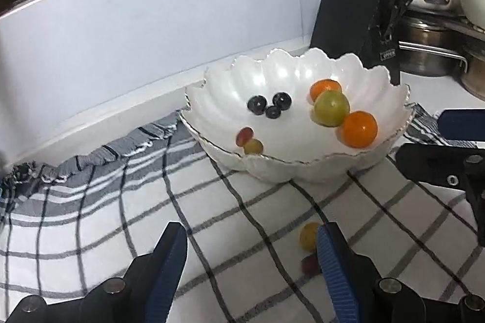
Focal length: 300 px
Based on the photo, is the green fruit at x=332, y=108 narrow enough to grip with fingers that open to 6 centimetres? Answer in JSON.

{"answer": true}

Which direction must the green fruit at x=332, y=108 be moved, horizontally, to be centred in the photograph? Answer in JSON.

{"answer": "left"}

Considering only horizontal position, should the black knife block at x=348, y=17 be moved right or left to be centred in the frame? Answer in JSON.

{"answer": "left"}

